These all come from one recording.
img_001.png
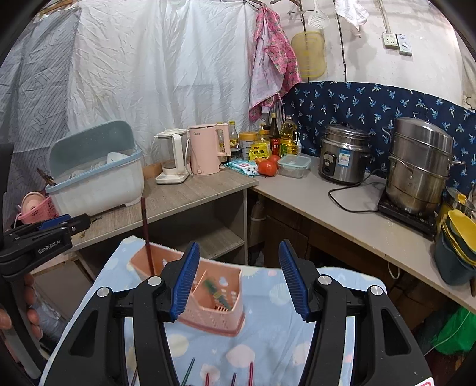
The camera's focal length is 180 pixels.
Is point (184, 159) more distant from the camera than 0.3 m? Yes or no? Yes
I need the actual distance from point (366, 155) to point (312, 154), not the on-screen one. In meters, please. About 0.569 m.
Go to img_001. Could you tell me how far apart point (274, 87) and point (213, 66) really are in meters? I'd say 0.425 m.
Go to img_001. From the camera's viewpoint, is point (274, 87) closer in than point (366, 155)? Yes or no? No
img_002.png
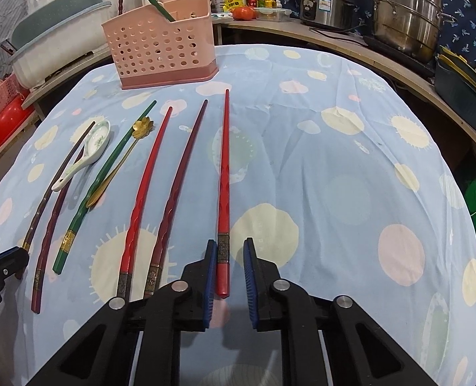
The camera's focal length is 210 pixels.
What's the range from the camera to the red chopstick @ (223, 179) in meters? I'd say 0.160 m.
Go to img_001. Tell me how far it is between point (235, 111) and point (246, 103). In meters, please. Roughly 0.099 m in a straight line.
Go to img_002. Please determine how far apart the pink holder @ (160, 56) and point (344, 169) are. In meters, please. They're about 0.302 m apart.
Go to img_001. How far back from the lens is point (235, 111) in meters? It's about 1.035 m away.
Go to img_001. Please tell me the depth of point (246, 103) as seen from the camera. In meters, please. Point (246, 103) sits about 1.051 m away.
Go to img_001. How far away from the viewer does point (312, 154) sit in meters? Somewhere near 1.220 m.
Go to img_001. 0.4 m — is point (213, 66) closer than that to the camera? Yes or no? No
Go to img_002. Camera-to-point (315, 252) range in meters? The depth is 0.122 m.
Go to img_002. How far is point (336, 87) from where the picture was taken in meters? Close to 0.255 m.
